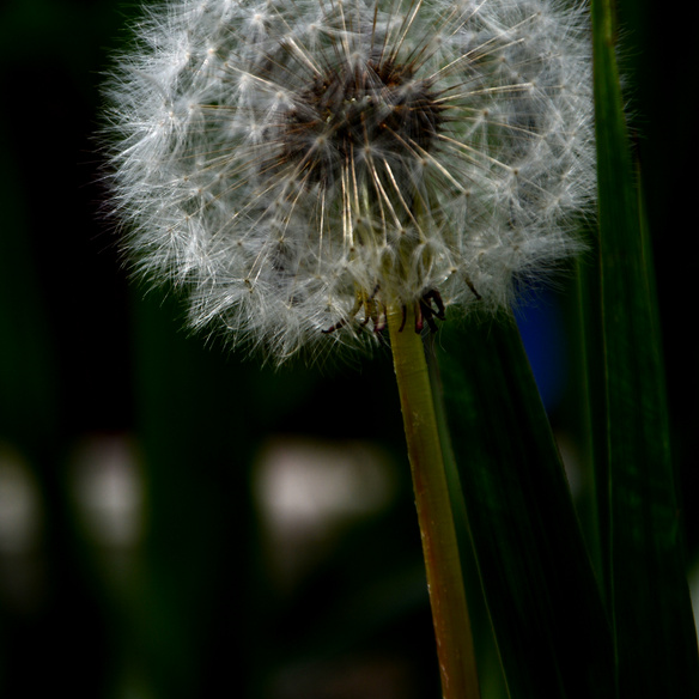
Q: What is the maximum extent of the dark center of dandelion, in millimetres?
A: 13 millimetres
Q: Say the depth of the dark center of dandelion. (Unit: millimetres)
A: 95 millimetres
